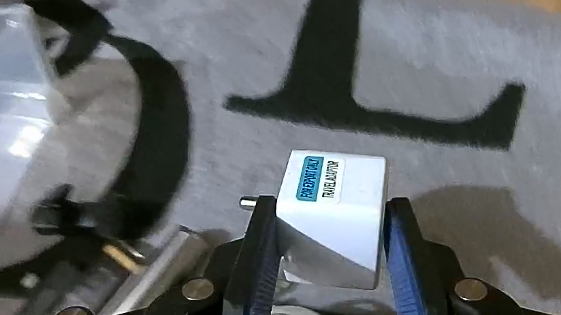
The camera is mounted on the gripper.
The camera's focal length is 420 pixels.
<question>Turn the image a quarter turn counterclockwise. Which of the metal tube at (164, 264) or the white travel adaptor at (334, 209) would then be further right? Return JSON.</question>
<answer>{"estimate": "the metal tube"}</answer>
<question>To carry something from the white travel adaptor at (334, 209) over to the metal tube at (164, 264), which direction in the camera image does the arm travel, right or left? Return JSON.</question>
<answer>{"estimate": "left"}</answer>
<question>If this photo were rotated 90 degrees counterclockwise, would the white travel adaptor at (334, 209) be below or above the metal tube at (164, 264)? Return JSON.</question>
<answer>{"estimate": "above"}</answer>
